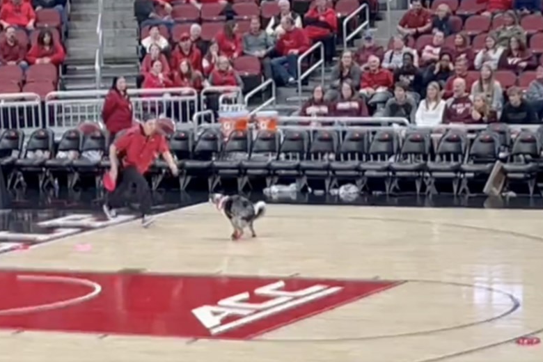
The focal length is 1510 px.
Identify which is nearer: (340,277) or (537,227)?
(340,277)

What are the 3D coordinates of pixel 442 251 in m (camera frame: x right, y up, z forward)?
(1.73, -0.71, 15.28)

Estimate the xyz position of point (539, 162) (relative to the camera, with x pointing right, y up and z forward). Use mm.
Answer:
(3482, 240, 19683)

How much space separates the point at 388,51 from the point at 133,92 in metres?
3.93

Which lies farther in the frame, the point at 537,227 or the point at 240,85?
the point at 240,85

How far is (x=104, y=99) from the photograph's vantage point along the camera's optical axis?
2261 centimetres

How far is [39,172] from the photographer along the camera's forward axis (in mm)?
22145

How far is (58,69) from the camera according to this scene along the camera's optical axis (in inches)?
982

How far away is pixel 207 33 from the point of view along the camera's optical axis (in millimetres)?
25015

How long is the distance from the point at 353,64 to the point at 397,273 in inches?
350

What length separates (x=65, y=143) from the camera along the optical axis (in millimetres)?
22098

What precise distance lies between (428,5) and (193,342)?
15.0 meters

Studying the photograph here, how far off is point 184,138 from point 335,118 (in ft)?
7.38

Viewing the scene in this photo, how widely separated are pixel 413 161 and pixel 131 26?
8.45 m

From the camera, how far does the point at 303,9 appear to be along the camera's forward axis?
82.9ft

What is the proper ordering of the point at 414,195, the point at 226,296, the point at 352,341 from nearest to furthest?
the point at 352,341 → the point at 226,296 → the point at 414,195

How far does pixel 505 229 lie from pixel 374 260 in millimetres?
2484

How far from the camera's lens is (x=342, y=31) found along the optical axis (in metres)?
24.9

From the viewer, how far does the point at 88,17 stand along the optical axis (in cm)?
2763

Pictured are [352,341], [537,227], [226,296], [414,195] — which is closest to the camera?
[352,341]

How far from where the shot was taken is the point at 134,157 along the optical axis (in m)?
17.6

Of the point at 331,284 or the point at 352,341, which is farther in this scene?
the point at 331,284

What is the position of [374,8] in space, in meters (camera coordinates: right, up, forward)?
(1.72, 2.88, 25.32)
